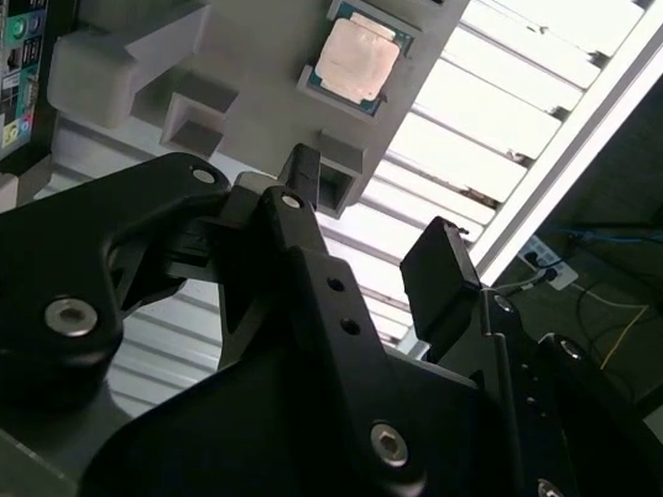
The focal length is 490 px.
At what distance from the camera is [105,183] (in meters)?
0.090

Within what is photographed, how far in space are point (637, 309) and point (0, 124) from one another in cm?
161.7

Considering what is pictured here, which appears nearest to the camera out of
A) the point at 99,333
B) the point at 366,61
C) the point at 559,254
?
the point at 99,333

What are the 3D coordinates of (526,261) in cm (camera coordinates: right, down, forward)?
(53.2, 3.5, 132.8)

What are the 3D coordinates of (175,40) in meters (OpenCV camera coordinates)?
(-0.084, -0.112, 0.258)

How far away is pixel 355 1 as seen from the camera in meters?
0.278

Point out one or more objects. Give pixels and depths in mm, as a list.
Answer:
- cpu (359, 55): 291 mm

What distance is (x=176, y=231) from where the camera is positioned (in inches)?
3.98

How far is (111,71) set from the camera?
18.3 centimetres

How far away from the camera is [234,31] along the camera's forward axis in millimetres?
301

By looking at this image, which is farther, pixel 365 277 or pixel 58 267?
pixel 365 277

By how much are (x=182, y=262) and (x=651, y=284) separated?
1582mm

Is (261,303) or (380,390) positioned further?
(261,303)

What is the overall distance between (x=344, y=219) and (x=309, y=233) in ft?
0.914

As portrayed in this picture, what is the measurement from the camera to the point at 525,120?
33.1cm

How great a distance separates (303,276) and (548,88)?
0.298 m

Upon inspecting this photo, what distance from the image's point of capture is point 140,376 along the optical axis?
1.617 feet

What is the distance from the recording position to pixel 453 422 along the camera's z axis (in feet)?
0.266
